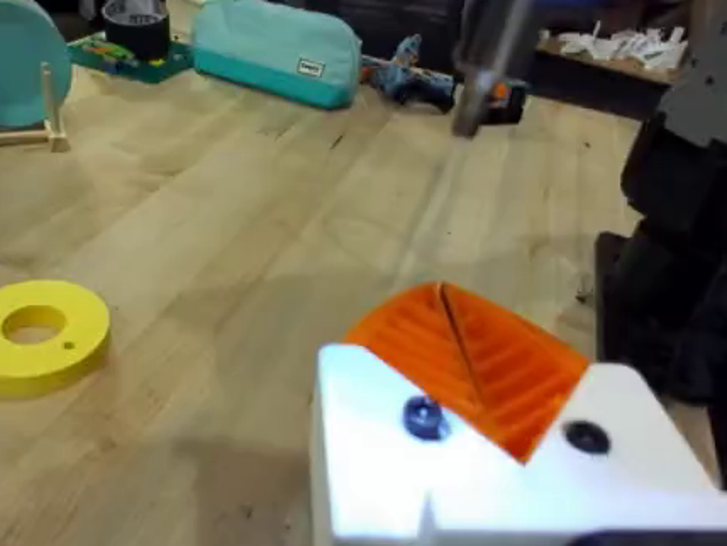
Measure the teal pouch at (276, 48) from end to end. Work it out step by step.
Actual size ~ 22.1 cm
Edge pixels: (194, 28), (359, 69)
Size in the image = sqrt((359 - 194)**2 + (69 - 28)**2) = 170 px
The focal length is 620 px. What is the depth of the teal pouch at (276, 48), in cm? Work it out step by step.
Distance from the camera = focal length * actual size / size in the image = 620 * 22.1 / 170 = 80.6 cm
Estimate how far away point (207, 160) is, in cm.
61.9
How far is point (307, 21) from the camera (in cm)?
75.9
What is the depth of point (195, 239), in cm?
50.1
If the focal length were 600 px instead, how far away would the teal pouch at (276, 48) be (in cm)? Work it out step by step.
Distance from the camera = focal length * actual size / size in the image = 600 * 22.1 / 170 = 78.0 cm
